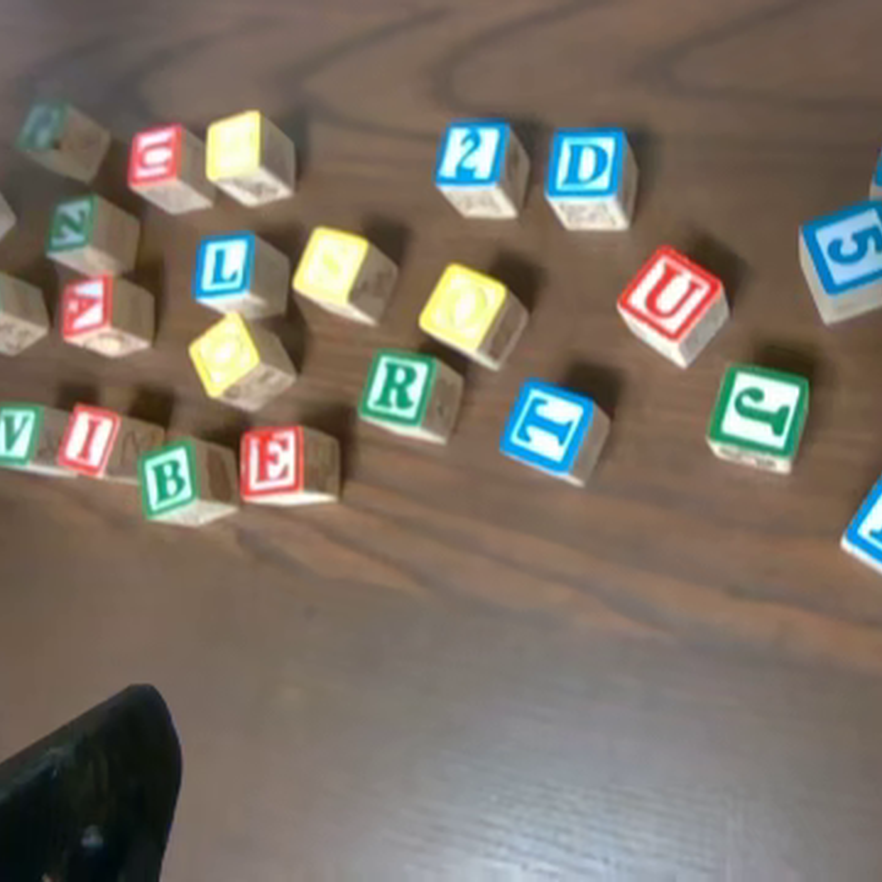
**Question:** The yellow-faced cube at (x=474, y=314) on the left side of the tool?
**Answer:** Yes.

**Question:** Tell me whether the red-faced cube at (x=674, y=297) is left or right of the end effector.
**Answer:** Right.

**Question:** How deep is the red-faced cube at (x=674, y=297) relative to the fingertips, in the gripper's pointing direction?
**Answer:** Around 22.2cm.

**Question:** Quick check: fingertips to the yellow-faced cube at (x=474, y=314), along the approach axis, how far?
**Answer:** Around 24.3cm.

